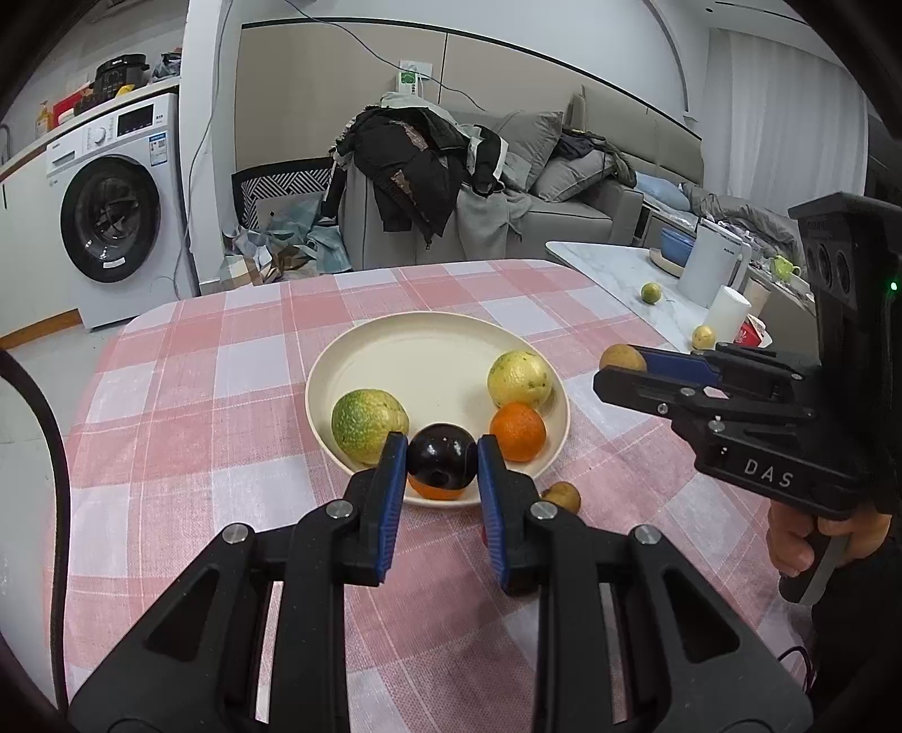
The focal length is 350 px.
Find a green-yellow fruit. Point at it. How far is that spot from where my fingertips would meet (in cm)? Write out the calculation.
Where the fingertips would meet: at (440, 443), depth: about 13.1 cm
Green-yellow fruit: at (368, 418), depth: about 19.1 cm
Ahead = object depth - fingertip depth = 19.1 - 13.1 = 6.0 cm
Right of the fingertips: about -4.1 cm
Down from the fingertips: about 0.2 cm
Total distance = sqrt(ahead^2 + right^2 + down^2) = sqrt(6.0^2 + (-4.1)^2 + 0.2^2) = 7.3 cm
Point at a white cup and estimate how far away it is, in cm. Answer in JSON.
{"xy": [729, 313], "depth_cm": 52.0}
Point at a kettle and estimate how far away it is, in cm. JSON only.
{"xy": [713, 265], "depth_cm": 67.2}
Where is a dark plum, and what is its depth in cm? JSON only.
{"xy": [440, 463], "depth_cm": 10.9}
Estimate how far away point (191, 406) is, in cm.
23.0
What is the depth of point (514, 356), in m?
0.25
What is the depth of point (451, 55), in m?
1.28
